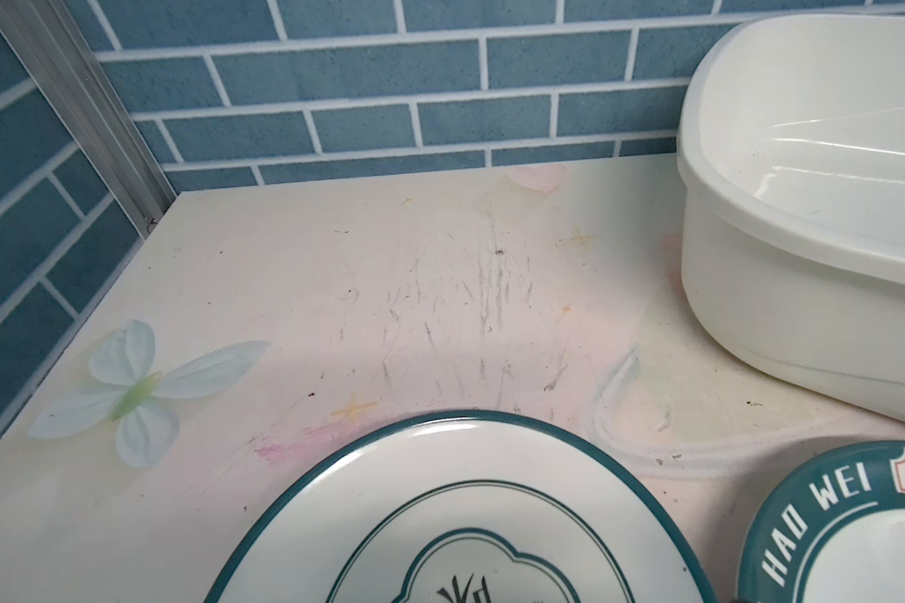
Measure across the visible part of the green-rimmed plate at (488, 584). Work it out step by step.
Physical size ≈ 17.6 cm
Edges: (224, 568), (699, 568)
Apparent size = 699 − 224 = 475 px
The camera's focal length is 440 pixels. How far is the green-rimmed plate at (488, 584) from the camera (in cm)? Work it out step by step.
Distance = focal length × physical size ÷ apparent size = 440 × 17.6 ÷ 475 = 16.3 cm
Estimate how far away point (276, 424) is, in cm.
23.0
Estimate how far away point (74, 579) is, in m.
0.18
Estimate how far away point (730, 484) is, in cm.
19.8
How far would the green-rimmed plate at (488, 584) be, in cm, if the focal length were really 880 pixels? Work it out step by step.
Distance = focal length × physical size ÷ apparent size = 880 × 17.6 ÷ 475 = 32.6 cm
